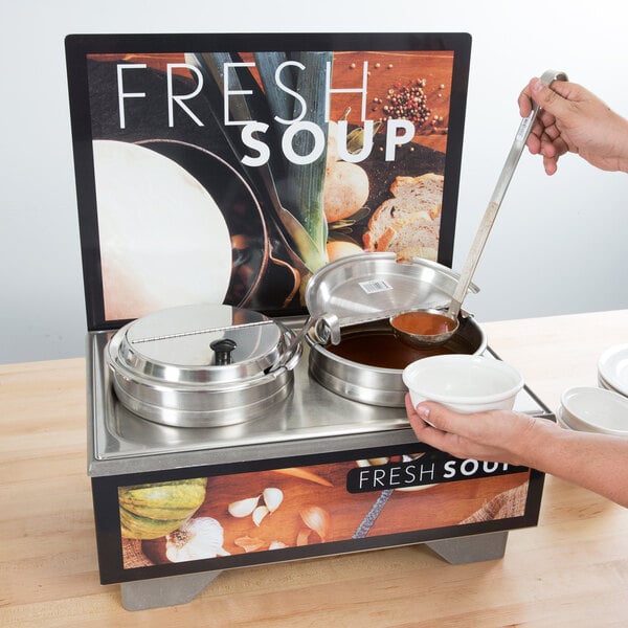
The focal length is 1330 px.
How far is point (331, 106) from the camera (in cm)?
166.1
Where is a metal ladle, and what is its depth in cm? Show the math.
Location: (475, 250)
Endpoints: (421, 344), (559, 72)
Span in pixels = √((559 - 421)² + (344 - 72)²) = 305 px
True span ≈ 36.7 cm
Depth = focal length × true span / span in pixels = 1330 × 36.7 / 305 = 160.0 cm
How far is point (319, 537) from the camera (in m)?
1.496
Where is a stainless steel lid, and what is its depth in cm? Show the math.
Location: (201, 365)
Endpoints: (109, 367), (297, 361)
Span in pixels = √((297 - 109)² + (367 - 361)²) = 188 px
True span ≈ 21.0 cm
Depth = focal length × true span / span in pixels = 1330 × 21.0 / 188 = 148.6 cm
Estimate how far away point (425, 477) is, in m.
1.503
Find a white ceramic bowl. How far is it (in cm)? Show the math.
Location: (464, 382)
Endpoints: (402, 376), (522, 386)
Span in pixels = √((522 - 402)² + (386 - 376)²) = 120 px
True span ≈ 13.5 cm
Depth = focal length × true span / span in pixels = 1330 × 13.5 / 120 = 149.6 cm
